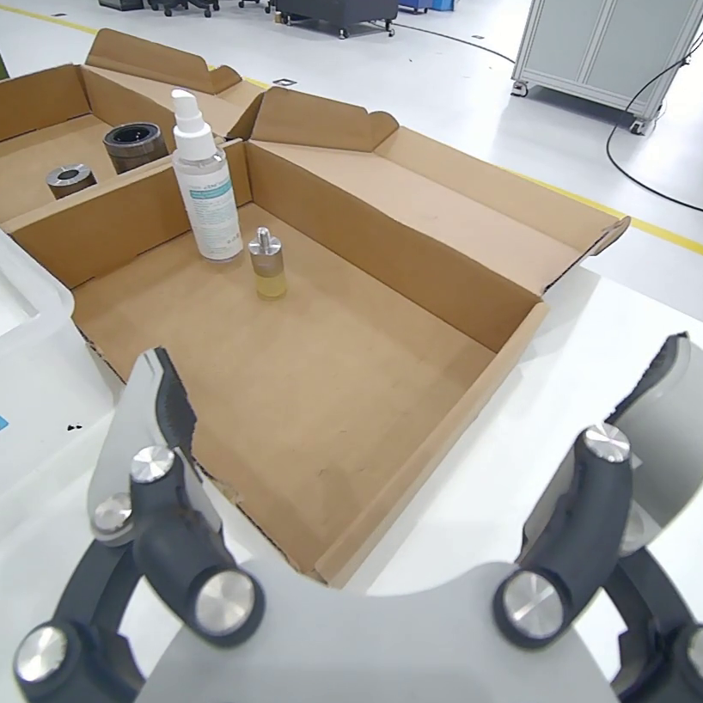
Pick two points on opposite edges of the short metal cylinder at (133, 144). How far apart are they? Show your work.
True size ≈ 5.2 cm
Endpoints: (108, 154), (162, 133)
Size in the image = √((162 - 108)² + (154 - 133)²) = 58 px
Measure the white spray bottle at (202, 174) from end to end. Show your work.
True size ≈ 14.1 cm
Endpoints: (180, 89), (225, 260)
Size in the image = √((225 - 180)² + (260 - 89)²) = 177 px
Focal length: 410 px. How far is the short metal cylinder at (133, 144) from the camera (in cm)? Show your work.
Distance from the camera = focal length × true size / size in the image = 410 × 5.2 / 58 = 36.8 cm
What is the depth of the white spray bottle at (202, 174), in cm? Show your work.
Distance from the camera = focal length × true size / size in the image = 410 × 14.1 / 177 = 32.7 cm
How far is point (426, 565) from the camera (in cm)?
22.9
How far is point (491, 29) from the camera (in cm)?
445.3
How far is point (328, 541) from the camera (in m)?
0.232
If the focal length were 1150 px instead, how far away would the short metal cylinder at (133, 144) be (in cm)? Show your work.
Distance from the camera = focal length × true size / size in the image = 1150 × 5.2 / 58 = 103.1 cm
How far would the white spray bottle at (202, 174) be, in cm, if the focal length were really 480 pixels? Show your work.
Distance from the camera = focal length × true size / size in the image = 480 × 14.1 / 177 = 38.2 cm
